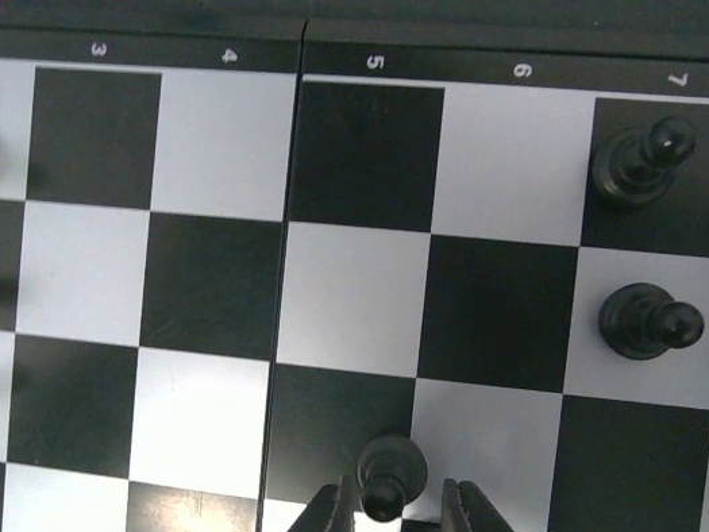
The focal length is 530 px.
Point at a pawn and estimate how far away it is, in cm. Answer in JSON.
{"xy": [644, 323], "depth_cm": 10.0}
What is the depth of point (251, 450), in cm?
12.0
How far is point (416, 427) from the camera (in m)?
0.12
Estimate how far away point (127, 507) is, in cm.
12.3
